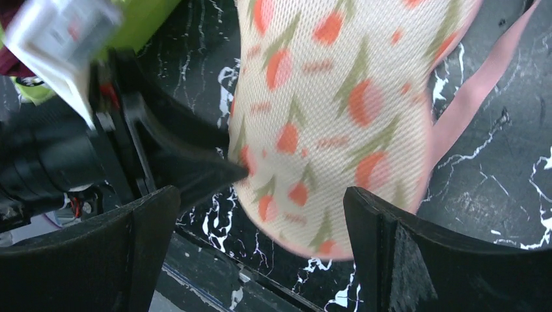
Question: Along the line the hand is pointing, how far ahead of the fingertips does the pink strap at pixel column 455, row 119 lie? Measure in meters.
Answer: 0.07 m

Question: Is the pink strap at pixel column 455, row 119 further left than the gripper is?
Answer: No

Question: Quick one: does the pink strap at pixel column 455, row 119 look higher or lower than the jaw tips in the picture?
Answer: Higher

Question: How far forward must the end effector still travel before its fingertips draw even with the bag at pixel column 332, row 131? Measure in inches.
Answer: 2 in

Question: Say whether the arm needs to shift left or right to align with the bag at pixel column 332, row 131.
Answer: Right

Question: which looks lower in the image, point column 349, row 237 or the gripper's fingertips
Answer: Point column 349, row 237

